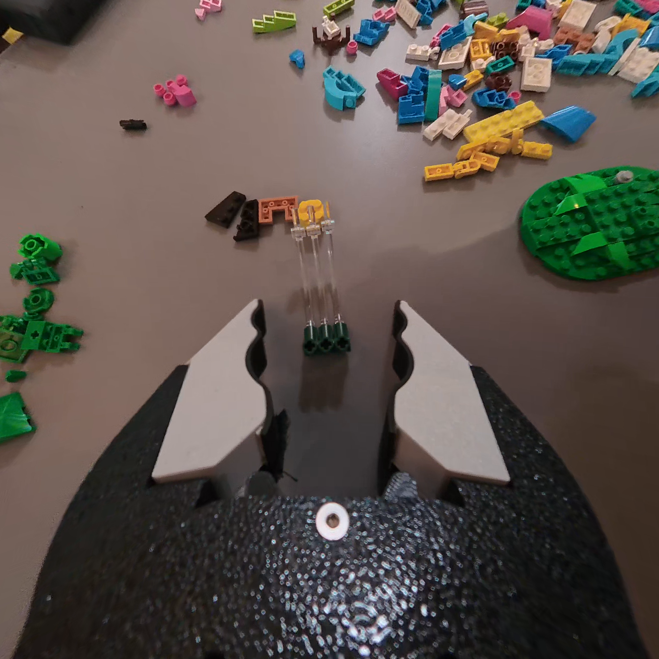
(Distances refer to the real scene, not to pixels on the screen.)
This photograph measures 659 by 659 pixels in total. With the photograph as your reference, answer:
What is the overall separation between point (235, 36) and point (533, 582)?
0.33 metres

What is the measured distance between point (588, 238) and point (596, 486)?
0.404ft

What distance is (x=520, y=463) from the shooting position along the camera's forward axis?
6.3 cm

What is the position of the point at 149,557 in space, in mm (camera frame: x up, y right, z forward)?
(-37, -29, 45)

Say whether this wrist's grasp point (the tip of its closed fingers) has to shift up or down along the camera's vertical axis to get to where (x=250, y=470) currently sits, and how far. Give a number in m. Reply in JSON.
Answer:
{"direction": "down", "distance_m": 0.050}

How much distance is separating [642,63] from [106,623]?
0.35 meters

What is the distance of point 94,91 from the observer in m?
0.21

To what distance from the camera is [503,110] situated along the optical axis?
18.1 cm

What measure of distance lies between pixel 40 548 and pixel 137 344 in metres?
0.10

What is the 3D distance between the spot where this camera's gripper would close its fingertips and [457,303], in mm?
71

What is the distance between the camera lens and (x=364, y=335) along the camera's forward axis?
151 mm

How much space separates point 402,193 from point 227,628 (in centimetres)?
19.2

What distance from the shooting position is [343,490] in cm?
13.3

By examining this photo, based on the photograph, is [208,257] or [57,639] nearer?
[57,639]

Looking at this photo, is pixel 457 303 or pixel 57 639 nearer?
pixel 57 639

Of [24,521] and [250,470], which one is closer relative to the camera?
[250,470]

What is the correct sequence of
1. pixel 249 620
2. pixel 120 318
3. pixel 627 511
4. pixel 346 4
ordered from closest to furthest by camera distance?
pixel 249 620 < pixel 627 511 < pixel 120 318 < pixel 346 4

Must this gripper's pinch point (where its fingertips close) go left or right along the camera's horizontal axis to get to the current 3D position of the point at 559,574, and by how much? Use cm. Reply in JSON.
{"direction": "right", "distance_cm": 3.9}

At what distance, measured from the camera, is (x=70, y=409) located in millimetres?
149

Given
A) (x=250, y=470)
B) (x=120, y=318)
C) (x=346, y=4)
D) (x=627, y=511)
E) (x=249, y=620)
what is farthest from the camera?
(x=346, y=4)

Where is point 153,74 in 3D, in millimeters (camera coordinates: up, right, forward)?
(191, -131, 207)

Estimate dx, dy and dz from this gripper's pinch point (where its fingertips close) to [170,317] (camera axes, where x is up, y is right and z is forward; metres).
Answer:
(-0.008, -0.092, 0.007)

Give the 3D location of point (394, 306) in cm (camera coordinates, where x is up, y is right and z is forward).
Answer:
(1.3, 3.6, 15.4)

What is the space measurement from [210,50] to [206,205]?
0.448 ft

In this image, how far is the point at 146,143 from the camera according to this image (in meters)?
0.19

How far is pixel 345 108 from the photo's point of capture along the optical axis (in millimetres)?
189

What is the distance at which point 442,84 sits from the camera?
0.19 m
